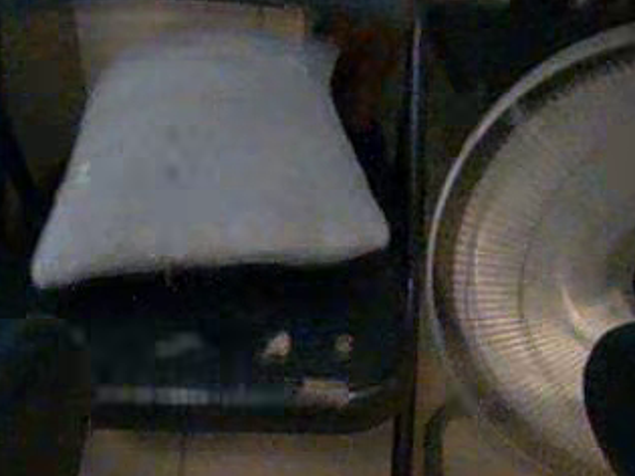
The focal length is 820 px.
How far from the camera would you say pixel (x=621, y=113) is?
The depth is 73.4 centimeters.
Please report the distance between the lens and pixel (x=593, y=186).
73.5 centimeters from the camera.
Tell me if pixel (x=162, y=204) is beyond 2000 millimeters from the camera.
no
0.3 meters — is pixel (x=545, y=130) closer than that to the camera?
no
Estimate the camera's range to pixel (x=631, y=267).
Approximately 72.4 centimeters.
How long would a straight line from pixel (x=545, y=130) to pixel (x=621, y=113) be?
My estimate is 6.6 centimeters.
